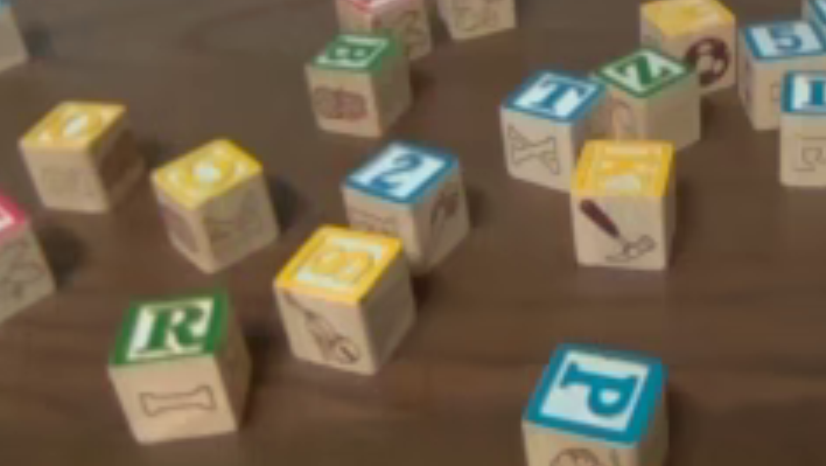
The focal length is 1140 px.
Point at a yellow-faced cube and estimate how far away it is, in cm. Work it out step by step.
Location: (344, 282)
Edge pixels: (274, 285), (415, 313)
Size in the image = √((415 − 274)² + (313 − 285)²) = 144 px
Real size ≈ 4.4 cm
Depth = focal length × real size / size in the image = 1140 × 4.4 / 144 = 34.8 cm
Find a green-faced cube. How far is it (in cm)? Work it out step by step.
Location: (180, 369)
Edge pixels: (170, 298), (189, 436)
Size in the image = √((189 − 170)² + (436 − 298)²) = 139 px
Real size ≈ 4.0 cm
Depth = focal length × real size / size in the image = 1140 × 4.0 / 139 = 32.8 cm
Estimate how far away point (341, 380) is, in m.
0.343
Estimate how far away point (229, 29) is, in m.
0.552
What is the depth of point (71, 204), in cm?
42.8
